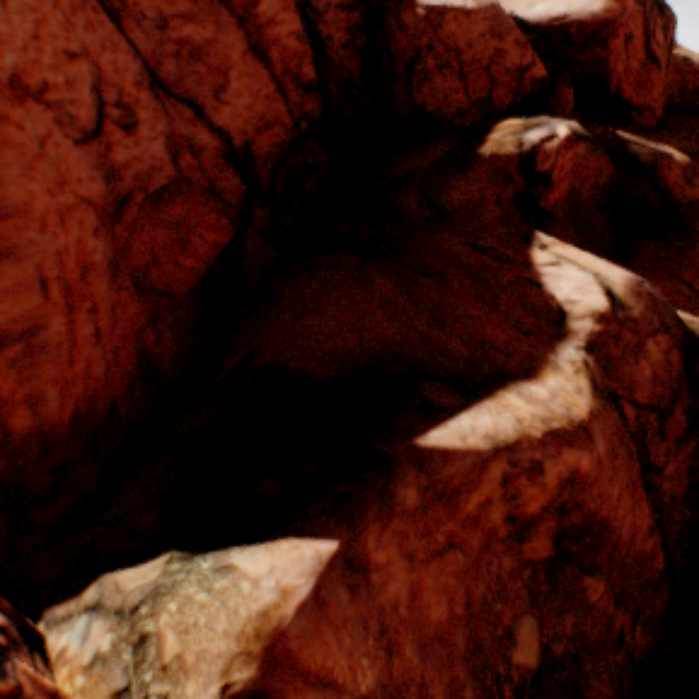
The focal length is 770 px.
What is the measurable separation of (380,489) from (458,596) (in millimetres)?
2055

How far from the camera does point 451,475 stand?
38.7 ft

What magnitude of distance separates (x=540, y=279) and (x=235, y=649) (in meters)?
11.5

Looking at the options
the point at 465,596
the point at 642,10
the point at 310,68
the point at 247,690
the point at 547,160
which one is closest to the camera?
the point at 247,690

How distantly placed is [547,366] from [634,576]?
4403 mm

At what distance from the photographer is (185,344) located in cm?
1694

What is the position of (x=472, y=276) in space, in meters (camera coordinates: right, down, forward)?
(2.87, -1.70, 17.28)

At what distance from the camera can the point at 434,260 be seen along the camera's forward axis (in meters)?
18.0

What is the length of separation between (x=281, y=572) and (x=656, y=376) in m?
10.8

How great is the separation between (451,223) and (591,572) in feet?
31.8

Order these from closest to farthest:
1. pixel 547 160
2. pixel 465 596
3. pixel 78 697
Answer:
pixel 78 697, pixel 465 596, pixel 547 160

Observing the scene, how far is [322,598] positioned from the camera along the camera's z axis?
371 inches

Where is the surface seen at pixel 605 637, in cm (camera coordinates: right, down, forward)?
(470, 514, 1410)

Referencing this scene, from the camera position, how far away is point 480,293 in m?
16.9

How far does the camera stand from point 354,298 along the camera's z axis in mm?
16588

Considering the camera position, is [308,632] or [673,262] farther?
[673,262]

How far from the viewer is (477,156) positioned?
2047 cm

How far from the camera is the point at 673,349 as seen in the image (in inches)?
683

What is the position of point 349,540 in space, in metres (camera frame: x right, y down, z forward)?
(0.07, 2.35, 10.06)

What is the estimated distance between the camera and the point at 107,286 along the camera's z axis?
1490cm

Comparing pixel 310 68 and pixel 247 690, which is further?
pixel 310 68

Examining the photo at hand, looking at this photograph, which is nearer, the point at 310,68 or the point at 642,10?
the point at 310,68

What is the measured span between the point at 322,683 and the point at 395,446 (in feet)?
11.7
